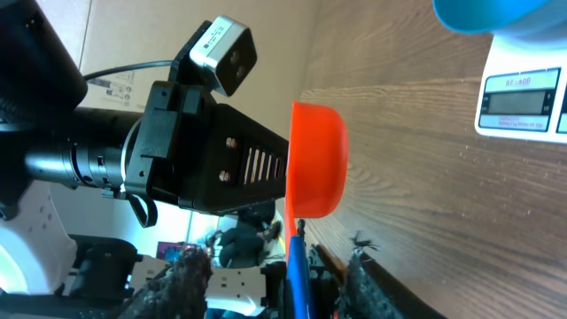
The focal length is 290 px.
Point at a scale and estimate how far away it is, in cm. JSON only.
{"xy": [523, 103], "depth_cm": 27.0}
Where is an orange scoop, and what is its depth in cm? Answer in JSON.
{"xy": [317, 156], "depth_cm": 13.1}
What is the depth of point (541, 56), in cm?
25.8
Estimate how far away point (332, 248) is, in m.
0.597
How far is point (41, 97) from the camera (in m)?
0.153
